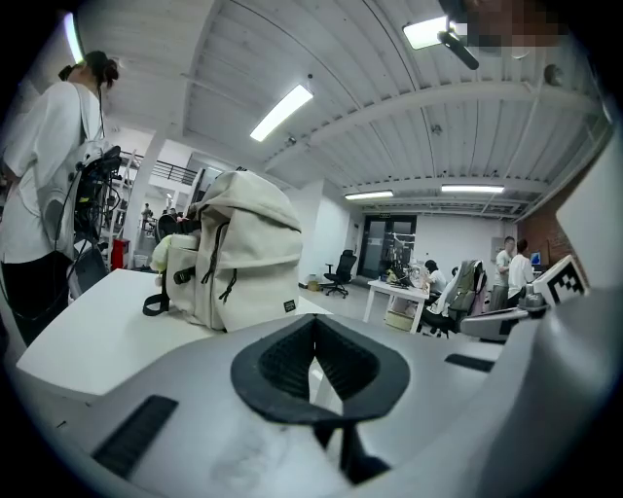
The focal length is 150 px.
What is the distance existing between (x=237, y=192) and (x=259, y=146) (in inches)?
122.65

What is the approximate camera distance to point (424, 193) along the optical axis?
10.084 ft

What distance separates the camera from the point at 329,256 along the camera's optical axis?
3.910m

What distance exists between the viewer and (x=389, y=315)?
190.3 centimetres

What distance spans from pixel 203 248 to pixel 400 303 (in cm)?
245.2

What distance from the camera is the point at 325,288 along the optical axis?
3574mm

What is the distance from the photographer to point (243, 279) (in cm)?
31.7

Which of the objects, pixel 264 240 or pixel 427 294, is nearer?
pixel 264 240

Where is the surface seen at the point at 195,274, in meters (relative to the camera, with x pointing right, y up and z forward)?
(-0.265, -0.067, 0.273)

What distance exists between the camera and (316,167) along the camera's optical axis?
10.335ft

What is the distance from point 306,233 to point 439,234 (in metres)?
3.899

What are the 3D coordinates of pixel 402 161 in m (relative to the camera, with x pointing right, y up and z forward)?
(1.659, 1.555, 2.282)

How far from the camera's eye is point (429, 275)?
7.007 feet

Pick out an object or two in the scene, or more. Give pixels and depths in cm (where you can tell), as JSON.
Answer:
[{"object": "bag", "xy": [243, 254], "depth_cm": 30.9}, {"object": "black strap", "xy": [161, 298]}, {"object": "bench", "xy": [88, 331]}]

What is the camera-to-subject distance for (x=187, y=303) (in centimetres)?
26.7

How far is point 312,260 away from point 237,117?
324.6 cm

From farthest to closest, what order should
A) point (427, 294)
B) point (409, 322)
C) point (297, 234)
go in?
point (409, 322)
point (427, 294)
point (297, 234)

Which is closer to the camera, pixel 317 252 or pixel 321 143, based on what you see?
pixel 321 143
